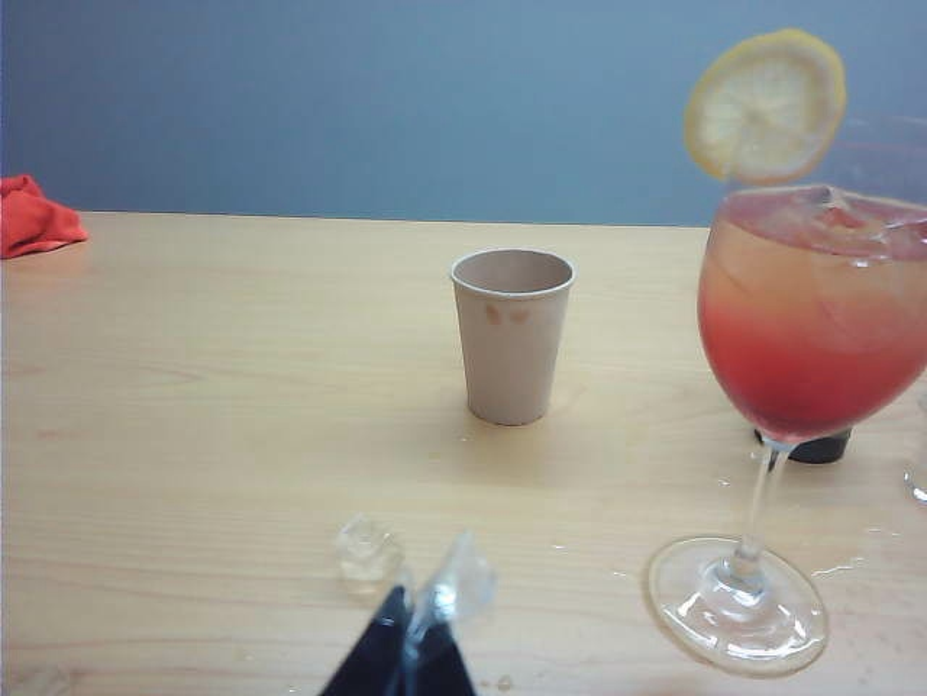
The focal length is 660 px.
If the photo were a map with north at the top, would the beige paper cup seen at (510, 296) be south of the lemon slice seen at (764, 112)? Yes.
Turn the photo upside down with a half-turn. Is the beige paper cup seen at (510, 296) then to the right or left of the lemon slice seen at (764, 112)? Right.
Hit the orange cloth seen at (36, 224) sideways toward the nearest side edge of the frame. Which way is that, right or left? Left.
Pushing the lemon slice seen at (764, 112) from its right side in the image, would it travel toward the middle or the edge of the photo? The middle.
